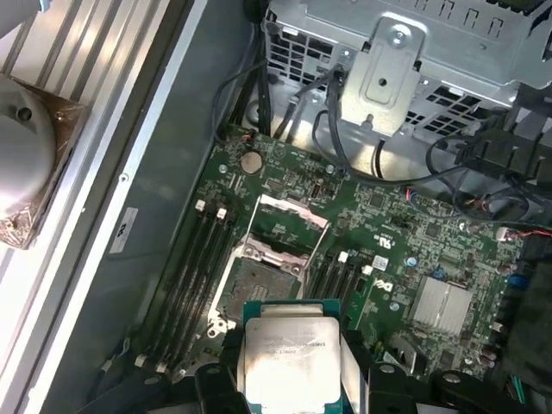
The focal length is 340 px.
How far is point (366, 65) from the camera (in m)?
0.246
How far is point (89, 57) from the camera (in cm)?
35.8
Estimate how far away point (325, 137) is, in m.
0.339
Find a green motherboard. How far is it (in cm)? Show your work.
Pixel: (417, 279)
Edge pixels: (178, 238), (481, 347)
Size in pixels = √((481 - 178)² + (347 - 238)²) = 322 px
Real size ≈ 29.7 cm
Distance from the camera = focal length × real size / size in pixels = 340 × 29.7 / 322 = 31.4 cm
